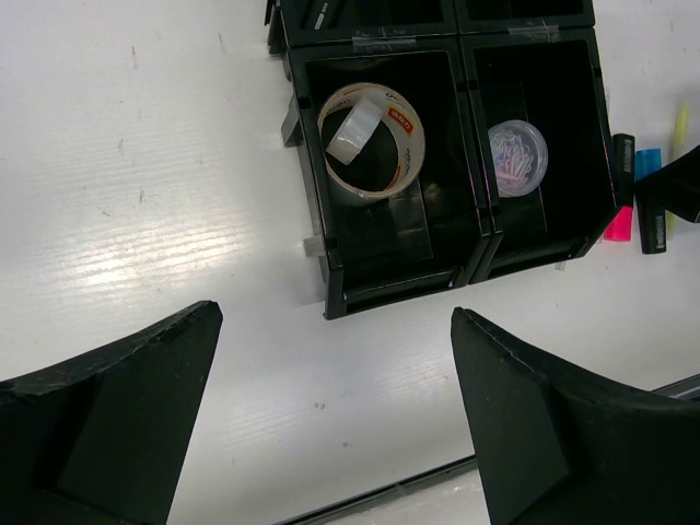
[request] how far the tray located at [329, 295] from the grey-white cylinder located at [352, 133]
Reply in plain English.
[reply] ~11.5 cm
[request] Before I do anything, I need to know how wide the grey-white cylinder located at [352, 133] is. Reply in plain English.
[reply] 2.2 cm or so.
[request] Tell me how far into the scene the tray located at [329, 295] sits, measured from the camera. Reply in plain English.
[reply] It's about 29.5 cm away.
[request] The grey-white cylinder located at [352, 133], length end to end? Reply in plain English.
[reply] Around 4.7 cm long.
